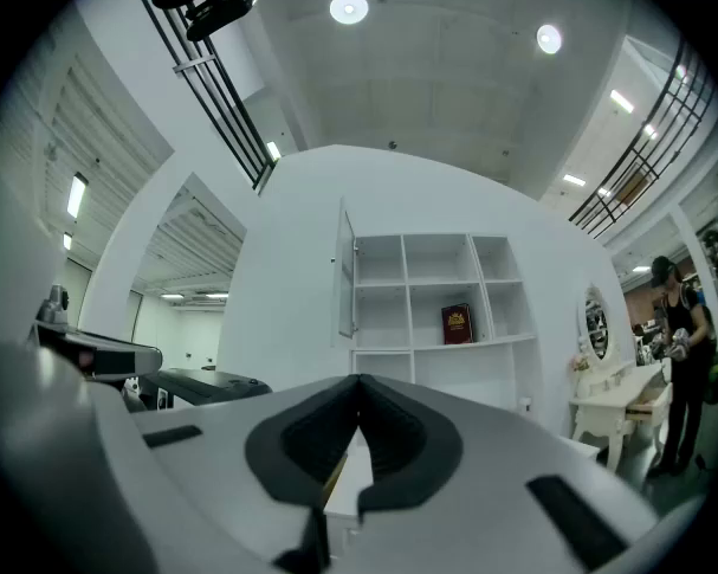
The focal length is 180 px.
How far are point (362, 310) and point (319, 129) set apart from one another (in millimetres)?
4893

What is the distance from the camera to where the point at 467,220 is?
1341 mm

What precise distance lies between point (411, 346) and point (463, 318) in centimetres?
37.1

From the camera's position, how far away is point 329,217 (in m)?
1.531

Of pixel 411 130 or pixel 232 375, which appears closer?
pixel 232 375

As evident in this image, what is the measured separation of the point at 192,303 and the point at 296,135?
544.1 centimetres

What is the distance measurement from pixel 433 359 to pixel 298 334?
0.880 meters

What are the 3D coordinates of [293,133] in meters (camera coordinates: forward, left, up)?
(2.863, 1.328, 3.145)

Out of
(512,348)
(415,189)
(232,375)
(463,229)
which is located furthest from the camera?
(415,189)

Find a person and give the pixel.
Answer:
(678,379)

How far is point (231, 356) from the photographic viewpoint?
116.0 cm

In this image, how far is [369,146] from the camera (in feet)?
13.566

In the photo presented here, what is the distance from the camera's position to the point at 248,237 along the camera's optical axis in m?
1.605

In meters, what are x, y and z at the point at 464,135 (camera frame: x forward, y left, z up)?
(3.491, -2.804, 4.031)

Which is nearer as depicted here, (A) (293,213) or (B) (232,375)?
(B) (232,375)

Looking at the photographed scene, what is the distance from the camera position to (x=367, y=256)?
124.1 cm

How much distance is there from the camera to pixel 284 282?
1333 millimetres

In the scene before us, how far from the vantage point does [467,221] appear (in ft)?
4.383
